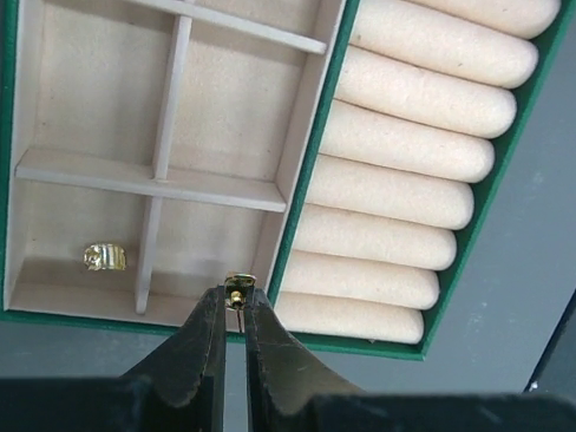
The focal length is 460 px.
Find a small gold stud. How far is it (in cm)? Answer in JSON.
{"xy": [102, 255], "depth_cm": 15.7}
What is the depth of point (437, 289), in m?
0.170
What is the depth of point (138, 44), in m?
0.137
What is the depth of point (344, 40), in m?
0.127
